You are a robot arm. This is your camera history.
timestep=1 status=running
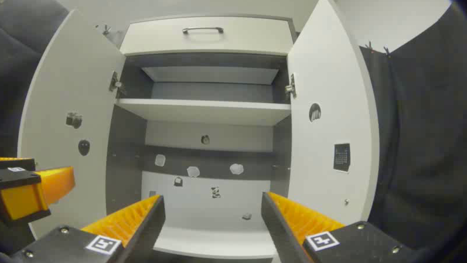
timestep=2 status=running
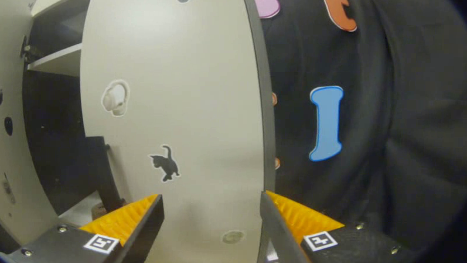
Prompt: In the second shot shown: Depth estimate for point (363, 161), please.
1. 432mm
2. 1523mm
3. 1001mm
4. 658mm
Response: 4. 658mm

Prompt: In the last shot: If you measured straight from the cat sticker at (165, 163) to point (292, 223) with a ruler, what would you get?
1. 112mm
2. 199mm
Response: 2. 199mm

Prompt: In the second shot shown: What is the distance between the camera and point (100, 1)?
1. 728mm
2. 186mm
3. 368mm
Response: 2. 186mm

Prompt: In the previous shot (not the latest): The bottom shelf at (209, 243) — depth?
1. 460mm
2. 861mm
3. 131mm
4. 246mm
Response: 1. 460mm

